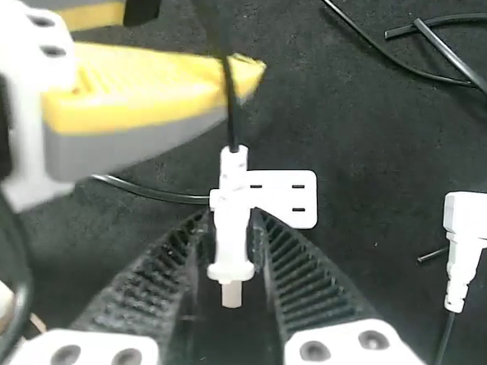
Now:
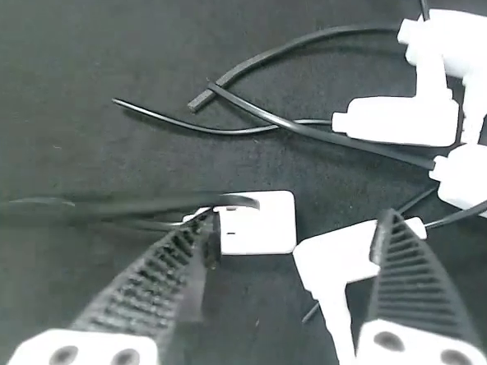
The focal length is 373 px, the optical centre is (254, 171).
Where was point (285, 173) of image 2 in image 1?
[451, 130]
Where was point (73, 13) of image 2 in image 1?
out of view
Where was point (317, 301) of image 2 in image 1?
[435, 248]
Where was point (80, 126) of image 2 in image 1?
[275, 5]
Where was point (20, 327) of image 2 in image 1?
[163, 156]
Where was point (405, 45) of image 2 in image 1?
out of view
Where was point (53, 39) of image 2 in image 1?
out of view
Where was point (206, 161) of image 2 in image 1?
[380, 87]
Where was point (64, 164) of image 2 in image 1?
[249, 33]
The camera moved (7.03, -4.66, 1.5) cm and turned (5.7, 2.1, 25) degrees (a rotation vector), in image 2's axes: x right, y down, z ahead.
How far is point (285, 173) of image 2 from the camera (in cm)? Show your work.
Match in image 1: (451, 130)
Lens distortion: small
Without the rotation = (451, 130) rotated by (-5.7, -2.1, -25) degrees = (405, 93)
Parallax in x = 405 - 285 = 120 px
Pixels from centre = 405 - 254 = 151 px
Depth = (focal length * move right - pixels from centre * move ahead) / parallax = (373 * 7.03 - 151 * 1.5) / 120 = (2622.19 - 226.5) / 120 = 2395.69 / 120 = 20.0 cm
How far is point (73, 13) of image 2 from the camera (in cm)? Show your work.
Match in image 1: out of view, so can't triangulate
Estimated depth: about 25.1 cm
